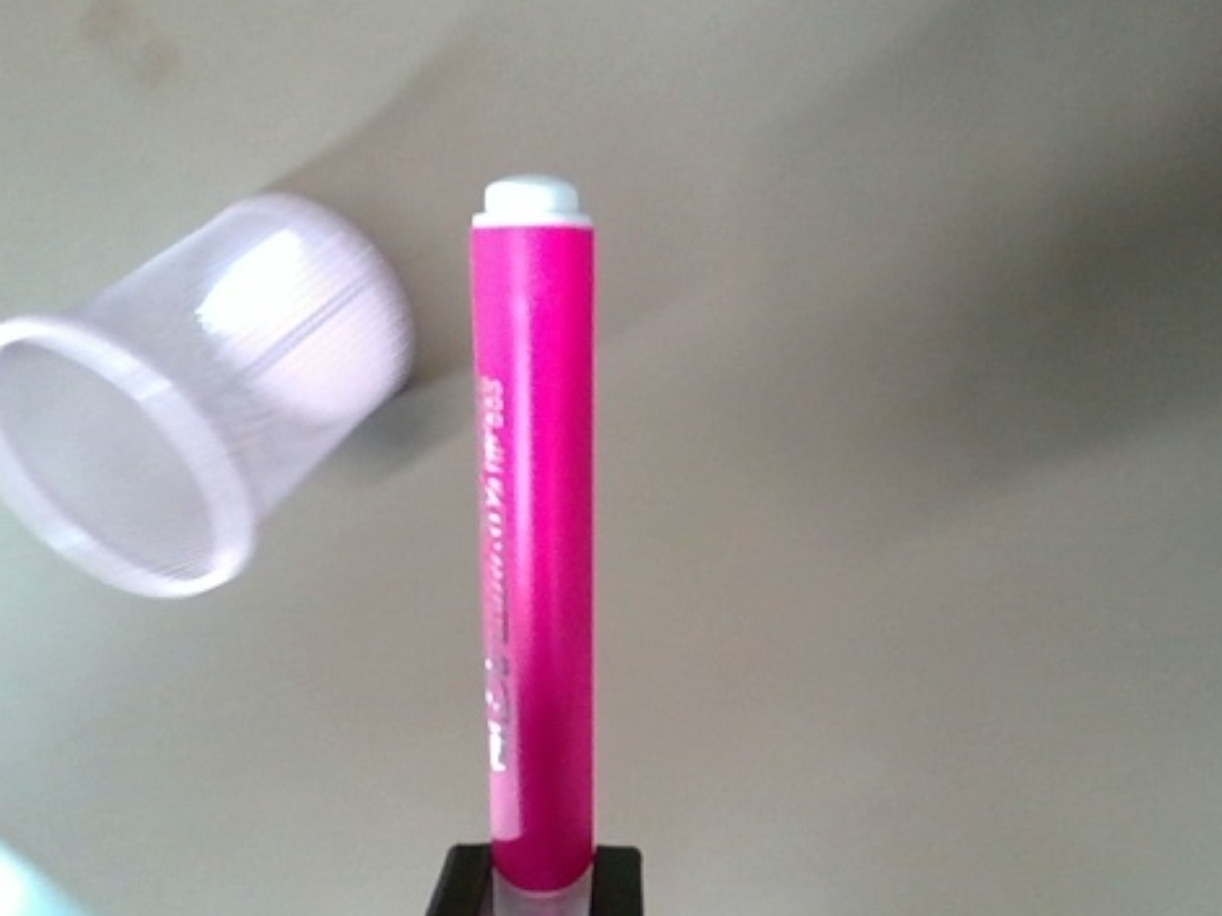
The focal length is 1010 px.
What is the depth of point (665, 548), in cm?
34.3
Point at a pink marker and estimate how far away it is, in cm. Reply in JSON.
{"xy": [535, 541], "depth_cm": 12.5}
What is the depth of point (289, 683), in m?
0.484
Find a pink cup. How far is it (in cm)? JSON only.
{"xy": [180, 385], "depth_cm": 24.9}
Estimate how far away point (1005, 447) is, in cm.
27.6
